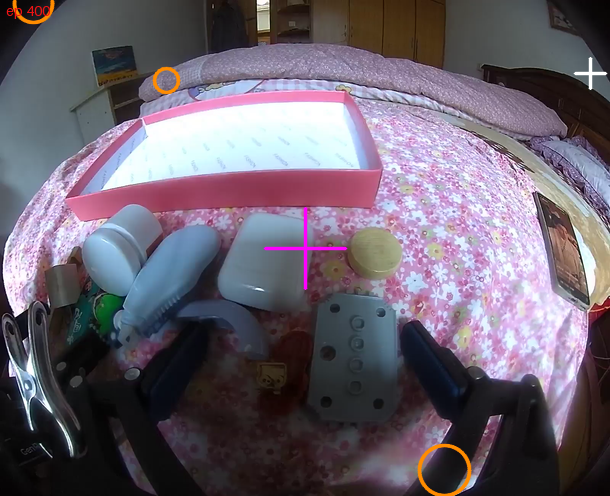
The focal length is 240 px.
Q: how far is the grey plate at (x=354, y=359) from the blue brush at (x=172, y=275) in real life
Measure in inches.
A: 3.6 inches.
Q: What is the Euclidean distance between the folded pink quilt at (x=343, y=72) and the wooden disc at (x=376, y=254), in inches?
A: 28.9 inches.
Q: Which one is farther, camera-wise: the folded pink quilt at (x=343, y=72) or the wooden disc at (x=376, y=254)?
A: The folded pink quilt.
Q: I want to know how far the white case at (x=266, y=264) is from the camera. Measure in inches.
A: 4.3 inches.
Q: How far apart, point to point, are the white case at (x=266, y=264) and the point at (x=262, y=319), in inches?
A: 1.1 inches.
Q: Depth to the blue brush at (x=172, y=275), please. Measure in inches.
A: 3.8 inches.
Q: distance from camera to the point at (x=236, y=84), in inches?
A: 23.5 inches.
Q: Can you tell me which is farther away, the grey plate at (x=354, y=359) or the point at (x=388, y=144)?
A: The point at (x=388, y=144).
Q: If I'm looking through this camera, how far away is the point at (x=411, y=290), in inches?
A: 4.8 inches.
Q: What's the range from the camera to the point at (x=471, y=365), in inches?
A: 3.7 inches.
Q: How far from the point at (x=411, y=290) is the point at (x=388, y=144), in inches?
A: 6.6 inches.
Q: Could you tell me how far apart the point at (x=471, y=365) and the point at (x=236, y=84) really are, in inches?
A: 34.0 inches.
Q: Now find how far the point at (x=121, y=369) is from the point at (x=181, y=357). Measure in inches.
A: 2.3 inches.
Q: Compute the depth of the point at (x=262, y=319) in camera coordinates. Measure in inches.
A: 4.4 inches.
